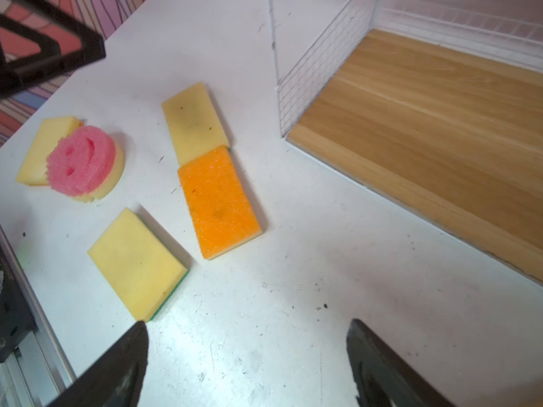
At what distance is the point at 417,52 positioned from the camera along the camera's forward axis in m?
0.298

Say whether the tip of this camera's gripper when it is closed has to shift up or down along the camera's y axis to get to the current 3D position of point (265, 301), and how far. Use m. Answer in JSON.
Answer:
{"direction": "down", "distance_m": 0.043}

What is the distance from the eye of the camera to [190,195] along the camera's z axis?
0.268m

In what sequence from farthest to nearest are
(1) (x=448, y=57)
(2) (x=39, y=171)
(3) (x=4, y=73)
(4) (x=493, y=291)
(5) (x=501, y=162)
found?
(2) (x=39, y=171) > (1) (x=448, y=57) > (5) (x=501, y=162) > (4) (x=493, y=291) > (3) (x=4, y=73)

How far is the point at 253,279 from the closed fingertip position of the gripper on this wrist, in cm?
15.0

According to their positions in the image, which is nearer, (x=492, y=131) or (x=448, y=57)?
(x=492, y=131)

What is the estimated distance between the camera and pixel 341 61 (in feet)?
1.028

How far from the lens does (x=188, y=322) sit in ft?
0.769

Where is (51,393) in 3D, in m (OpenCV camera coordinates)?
(-0.240, 0.194, 0.222)

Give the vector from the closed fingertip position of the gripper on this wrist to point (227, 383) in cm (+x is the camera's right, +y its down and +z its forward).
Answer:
(-3.2, 10.8, 11.7)

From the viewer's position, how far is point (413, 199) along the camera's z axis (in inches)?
9.40

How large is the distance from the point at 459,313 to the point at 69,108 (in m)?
0.620

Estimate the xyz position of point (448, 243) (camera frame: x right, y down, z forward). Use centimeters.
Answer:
(16.3, 3.5, 23.2)

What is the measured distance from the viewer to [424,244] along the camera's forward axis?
0.234 metres

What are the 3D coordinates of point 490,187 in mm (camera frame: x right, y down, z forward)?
(198, -14, 233)

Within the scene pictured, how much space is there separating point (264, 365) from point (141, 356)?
0.160 metres

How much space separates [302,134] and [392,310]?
19.3cm

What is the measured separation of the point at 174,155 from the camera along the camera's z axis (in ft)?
1.032

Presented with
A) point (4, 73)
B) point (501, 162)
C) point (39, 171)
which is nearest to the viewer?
point (4, 73)

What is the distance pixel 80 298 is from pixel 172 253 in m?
0.136

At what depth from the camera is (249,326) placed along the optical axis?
226 millimetres

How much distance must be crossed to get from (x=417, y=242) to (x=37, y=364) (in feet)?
1.420

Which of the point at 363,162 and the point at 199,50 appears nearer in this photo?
the point at 363,162

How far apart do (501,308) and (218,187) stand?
276mm

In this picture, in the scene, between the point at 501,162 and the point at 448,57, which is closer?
the point at 501,162

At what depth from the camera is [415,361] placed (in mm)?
204

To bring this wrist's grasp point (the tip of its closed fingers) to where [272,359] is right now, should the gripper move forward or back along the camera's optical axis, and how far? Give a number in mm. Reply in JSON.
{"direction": "forward", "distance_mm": 120}
